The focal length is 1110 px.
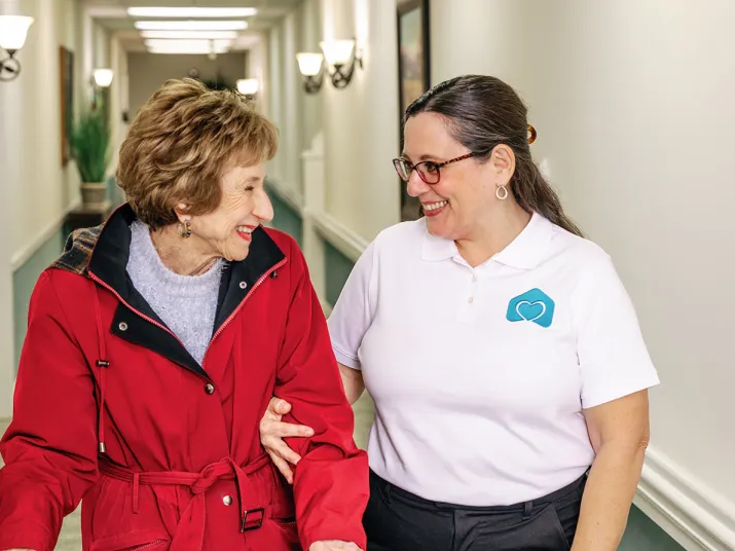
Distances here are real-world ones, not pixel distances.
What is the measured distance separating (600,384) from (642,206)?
0.94m

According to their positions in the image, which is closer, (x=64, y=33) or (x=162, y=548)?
(x=162, y=548)

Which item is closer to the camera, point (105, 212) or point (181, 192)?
point (181, 192)

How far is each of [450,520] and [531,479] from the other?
0.55 ft

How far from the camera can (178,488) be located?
6.11 feet

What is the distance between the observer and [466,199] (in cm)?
215

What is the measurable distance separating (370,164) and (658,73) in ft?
15.0

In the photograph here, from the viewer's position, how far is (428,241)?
2.23m

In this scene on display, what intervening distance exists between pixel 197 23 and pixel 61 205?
6.33m

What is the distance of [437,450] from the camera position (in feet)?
6.82

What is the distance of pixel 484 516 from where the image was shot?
6.75ft

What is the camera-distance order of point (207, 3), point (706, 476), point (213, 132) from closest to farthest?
point (213, 132), point (706, 476), point (207, 3)

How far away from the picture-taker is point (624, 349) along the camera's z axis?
203 centimetres

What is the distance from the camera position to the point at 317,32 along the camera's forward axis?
11.1m

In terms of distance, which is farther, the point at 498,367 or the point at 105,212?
the point at 105,212

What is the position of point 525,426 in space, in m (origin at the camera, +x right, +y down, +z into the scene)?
(0.29, 0.28, 2.07)

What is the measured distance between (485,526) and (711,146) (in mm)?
995

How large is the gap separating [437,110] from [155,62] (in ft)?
71.7

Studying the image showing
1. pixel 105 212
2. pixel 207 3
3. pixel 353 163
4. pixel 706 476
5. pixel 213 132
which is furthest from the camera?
pixel 207 3

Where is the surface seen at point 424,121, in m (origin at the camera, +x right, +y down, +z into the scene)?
(0.11, -0.30, 2.16)

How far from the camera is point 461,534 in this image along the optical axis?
2.05m

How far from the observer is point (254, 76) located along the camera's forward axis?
68.7 ft

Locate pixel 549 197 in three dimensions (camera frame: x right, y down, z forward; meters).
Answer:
(0.37, -0.16, 2.25)
